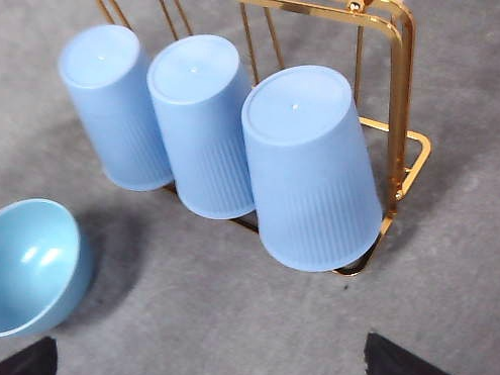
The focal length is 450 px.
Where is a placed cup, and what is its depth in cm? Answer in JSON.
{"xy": [197, 80], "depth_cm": 26.3}
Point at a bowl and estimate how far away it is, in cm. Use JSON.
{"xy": [24, 265], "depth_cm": 42.2}
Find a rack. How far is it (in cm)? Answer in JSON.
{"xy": [379, 19], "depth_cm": 20.4}
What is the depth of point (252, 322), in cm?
34.3
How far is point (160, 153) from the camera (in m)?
0.342
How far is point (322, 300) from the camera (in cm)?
33.3
